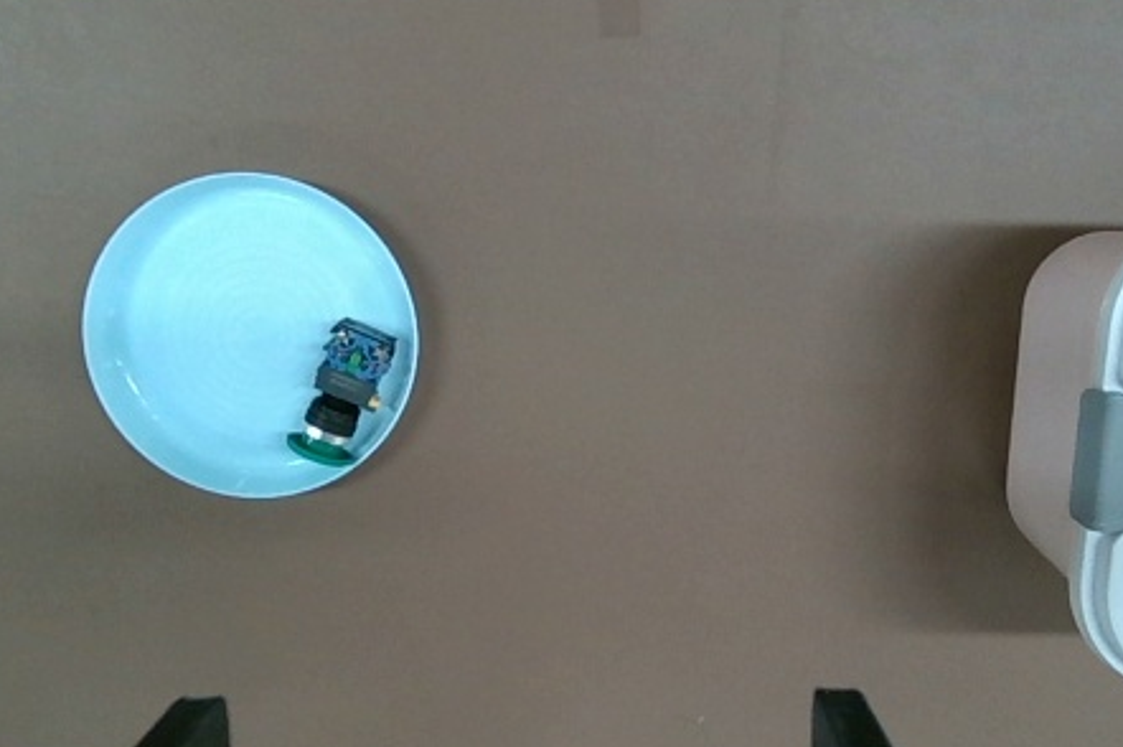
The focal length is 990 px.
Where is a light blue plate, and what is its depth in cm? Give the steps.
Position in the image: (217, 290)
Opposite edges: (131, 216), (368, 453)
Size in pixels = √((368 − 131)² + (453 − 216)²) = 335 px
Physical size ≈ 18.4 cm
Depth = focal length × physical size / size in pixels = 990 × 18.4 / 335 = 54.4 cm
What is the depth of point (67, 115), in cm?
54.1
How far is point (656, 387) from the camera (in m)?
0.581
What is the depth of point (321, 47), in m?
0.540
